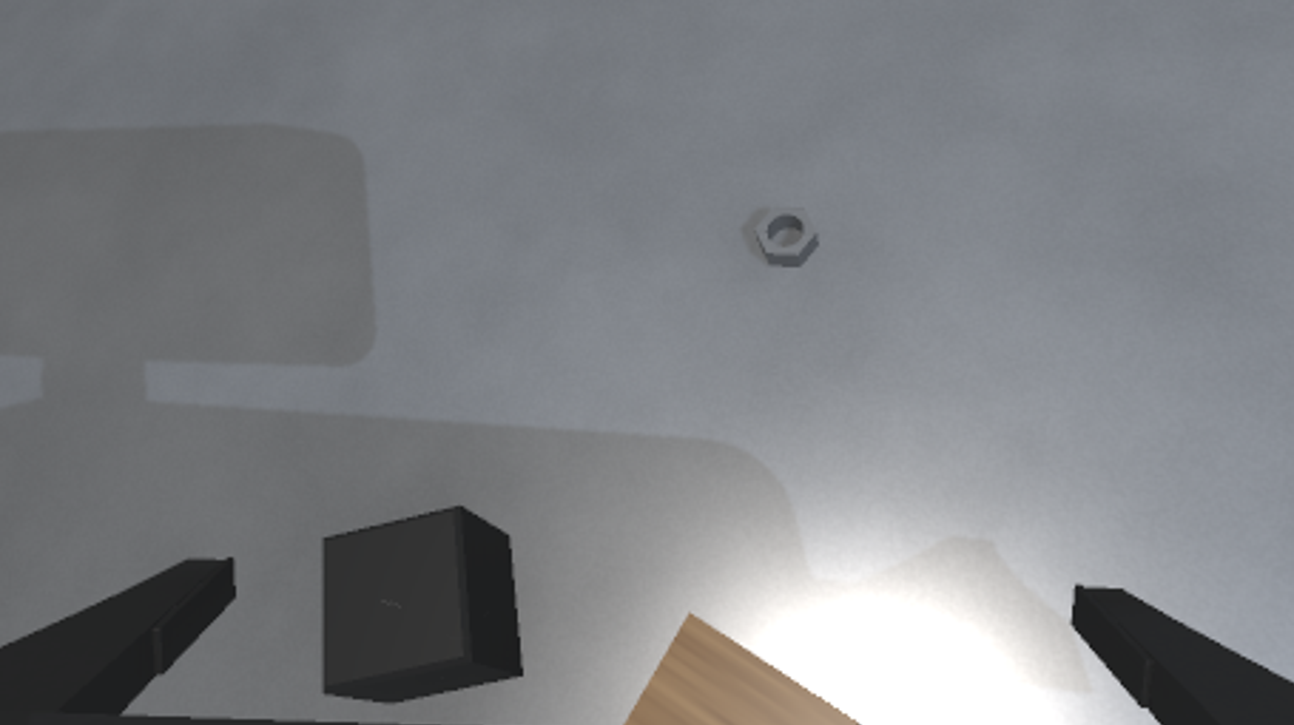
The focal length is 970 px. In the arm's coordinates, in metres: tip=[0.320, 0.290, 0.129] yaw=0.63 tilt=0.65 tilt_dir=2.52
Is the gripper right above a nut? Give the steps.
Nut: at (780, 223)
Spot straight below the gripper: (698, 625)
Error right in the image ≈ 0.015 m
Error up in the image ≈ 0.070 m
Image right, in the arm's axes = (cos(yaw), sin(yaw)) = (cos(0.63), sin(0.63)) = (0.808, 0.589)
Image up, in the arm's axes = (-sin(yaw), cos(yaw)) = (-0.589, 0.808)
Move = error right × image right + error up × image up = 0.015 × (0.808, 0.589) + 0.070 × (-0.589, 0.808) = (-0.029, 0.065) m
New position = tip + move = (0.320, 0.290) + (-0.029, 0.065) = (0.291, 0.355) m
Length of the move = √((-0.029)² + 0.065²) = 0.071 m
Lined up (within 0.02 m)? 0.071 ≥ 0.02, so no
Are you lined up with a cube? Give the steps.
Cube: at (419, 607)
Spot straight below the gripper: (698, 625)
Error right in the image ≈ -0.037 m
Error up in the image ≈ 0.000 m
Image right, in the arm's axes = (cos(yaw), sin(yaw)) = (cos(0.63), sin(0.63)) = (0.808, 0.589)
Image up, in the arm's axes = (-sin(yaw), cos(yaw)) = (-0.589, 0.808)
Move = error right × image right + error up × image up = -0.037 × (0.808, 0.589) + 0.000 × (-0.589, 0.808) = (-0.030, -0.022) m
New position = tip + move = (0.320, 0.290) + (-0.030, -0.022) = (0.290, 0.268) m
Length of the move = √((-0.030)² + (-0.022)²) = 0.037 m
Lined up (within 0.02 m)? 0.037 ≥ 0.02, so no
